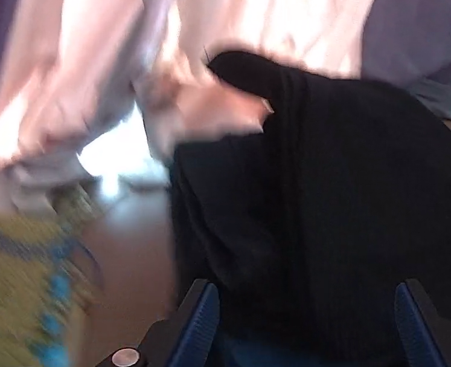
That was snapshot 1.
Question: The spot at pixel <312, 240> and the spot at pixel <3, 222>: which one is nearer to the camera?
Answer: spot at pixel <312, 240>

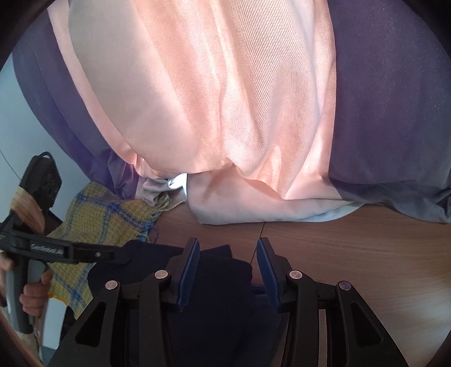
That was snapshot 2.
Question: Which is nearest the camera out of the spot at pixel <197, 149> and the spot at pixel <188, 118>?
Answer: spot at pixel <188, 118>

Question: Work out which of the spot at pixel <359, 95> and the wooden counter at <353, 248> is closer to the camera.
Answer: spot at pixel <359, 95>

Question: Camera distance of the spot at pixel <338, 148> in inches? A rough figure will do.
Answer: 9

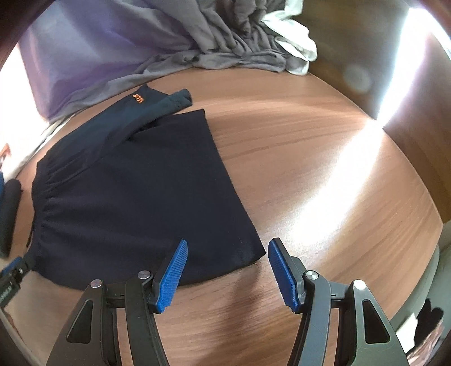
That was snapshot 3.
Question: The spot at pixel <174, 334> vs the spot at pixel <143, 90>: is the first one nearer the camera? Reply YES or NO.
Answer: YES

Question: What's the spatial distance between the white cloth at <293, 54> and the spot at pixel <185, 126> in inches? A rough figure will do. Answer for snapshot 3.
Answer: 13

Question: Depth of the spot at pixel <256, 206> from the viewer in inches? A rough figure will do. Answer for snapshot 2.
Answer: 13

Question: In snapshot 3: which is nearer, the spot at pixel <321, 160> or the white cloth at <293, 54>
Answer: spot at pixel <321, 160>

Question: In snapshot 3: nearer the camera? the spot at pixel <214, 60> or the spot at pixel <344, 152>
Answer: spot at pixel <344, 152>

